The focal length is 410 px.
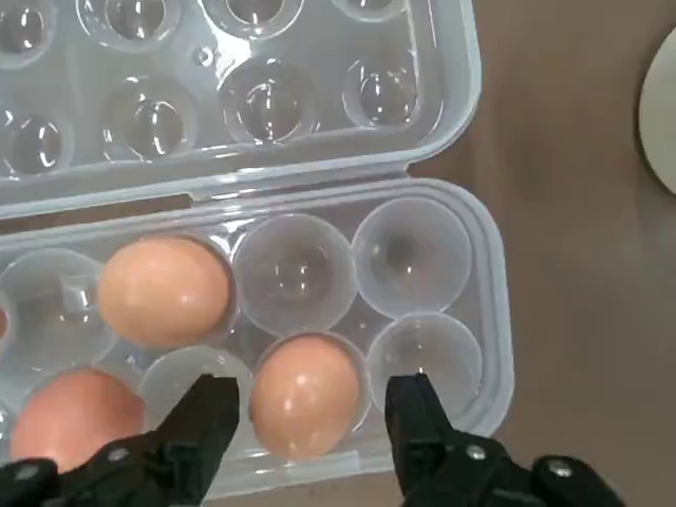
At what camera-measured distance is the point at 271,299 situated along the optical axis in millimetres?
170

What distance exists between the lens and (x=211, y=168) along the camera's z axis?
0.529 ft

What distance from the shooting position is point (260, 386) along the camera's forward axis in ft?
0.519

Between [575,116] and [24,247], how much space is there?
23.6 cm

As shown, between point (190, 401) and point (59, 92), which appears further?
point (59, 92)

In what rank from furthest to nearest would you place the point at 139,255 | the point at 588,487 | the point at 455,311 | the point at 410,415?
the point at 455,311 → the point at 139,255 → the point at 410,415 → the point at 588,487

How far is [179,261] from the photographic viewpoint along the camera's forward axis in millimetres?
144

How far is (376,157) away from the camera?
0.499ft

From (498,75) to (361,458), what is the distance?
0.174 m

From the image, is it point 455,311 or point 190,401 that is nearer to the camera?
point 190,401

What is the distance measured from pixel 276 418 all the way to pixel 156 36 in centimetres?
15.5

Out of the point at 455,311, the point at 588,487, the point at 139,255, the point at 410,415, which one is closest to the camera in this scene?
the point at 588,487

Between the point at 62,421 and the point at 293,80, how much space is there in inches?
6.05

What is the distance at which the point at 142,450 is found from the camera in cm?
9.2

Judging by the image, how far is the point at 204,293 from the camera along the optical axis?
147mm

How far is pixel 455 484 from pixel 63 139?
0.180 meters

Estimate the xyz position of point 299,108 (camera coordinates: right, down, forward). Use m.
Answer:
(-0.017, -0.060, 0.164)

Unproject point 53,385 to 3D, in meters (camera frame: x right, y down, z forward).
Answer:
(-0.111, 0.049, 0.156)

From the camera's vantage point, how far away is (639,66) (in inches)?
7.18

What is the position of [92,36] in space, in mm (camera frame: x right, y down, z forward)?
(-98, -87, 159)

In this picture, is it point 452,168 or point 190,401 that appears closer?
point 190,401

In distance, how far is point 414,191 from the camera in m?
0.156

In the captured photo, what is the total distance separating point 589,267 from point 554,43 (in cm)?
10.4
